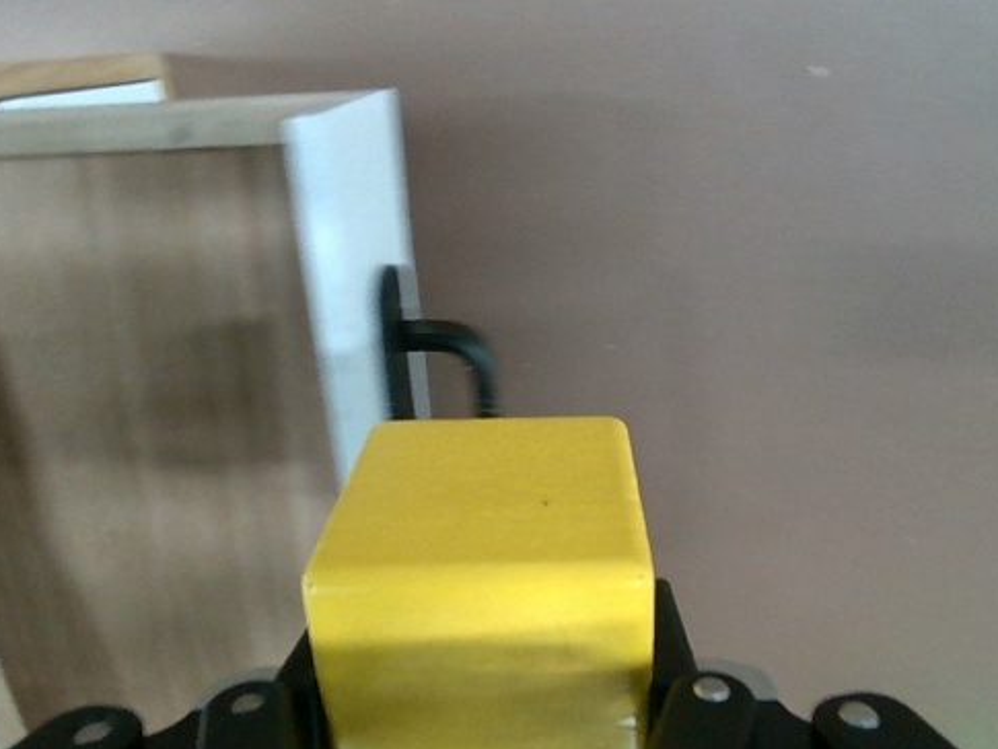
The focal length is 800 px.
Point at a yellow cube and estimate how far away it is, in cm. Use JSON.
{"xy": [480, 571], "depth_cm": 12.1}
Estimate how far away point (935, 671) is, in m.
0.478
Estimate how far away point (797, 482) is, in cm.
44.0
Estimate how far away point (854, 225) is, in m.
0.386
